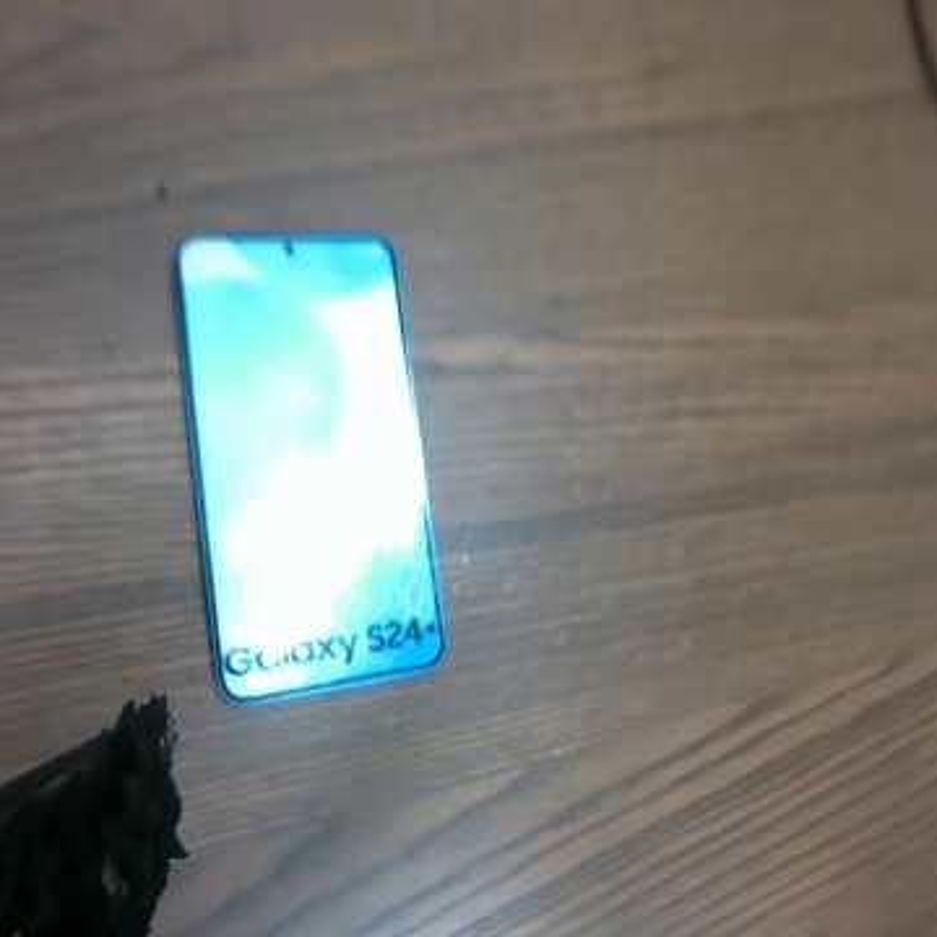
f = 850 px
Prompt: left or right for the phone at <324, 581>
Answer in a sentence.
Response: For the phone at <324, 581>, it's left.

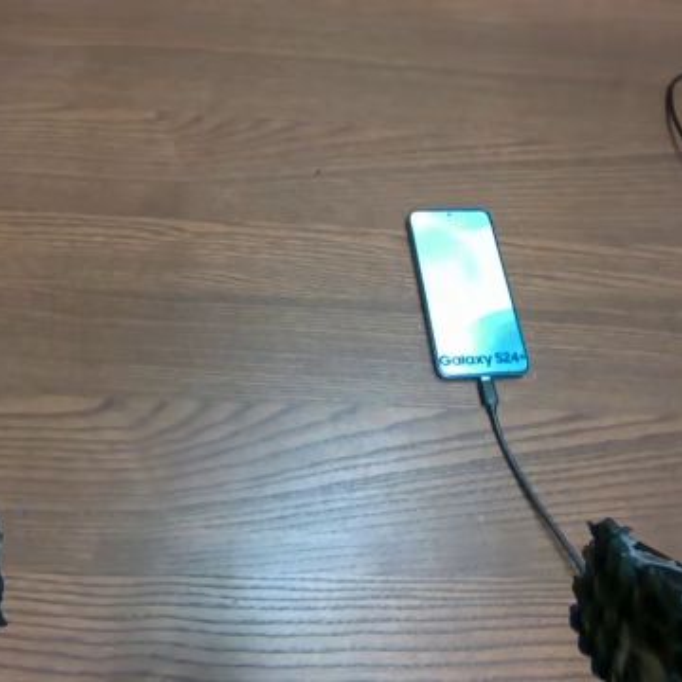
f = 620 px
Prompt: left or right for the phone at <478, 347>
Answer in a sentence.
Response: For the phone at <478, 347>, it's right.

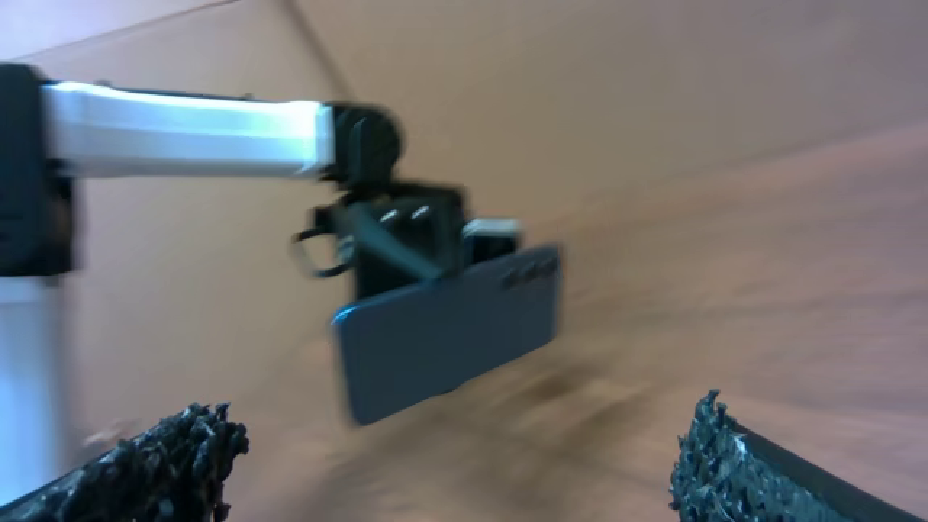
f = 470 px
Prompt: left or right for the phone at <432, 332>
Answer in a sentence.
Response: For the phone at <432, 332>, it's left.

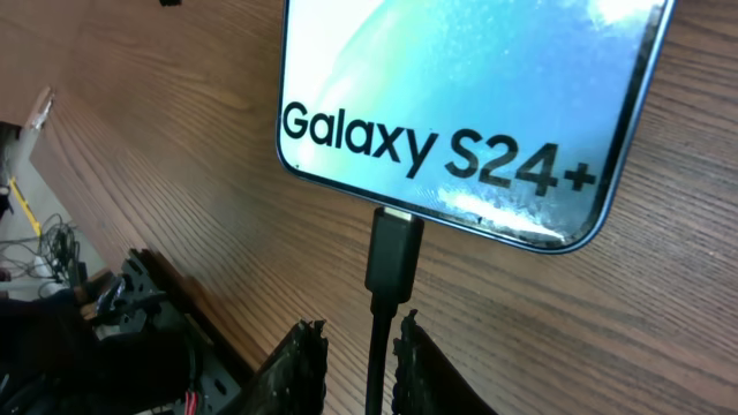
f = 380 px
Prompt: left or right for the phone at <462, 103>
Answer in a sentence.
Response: For the phone at <462, 103>, it's right.

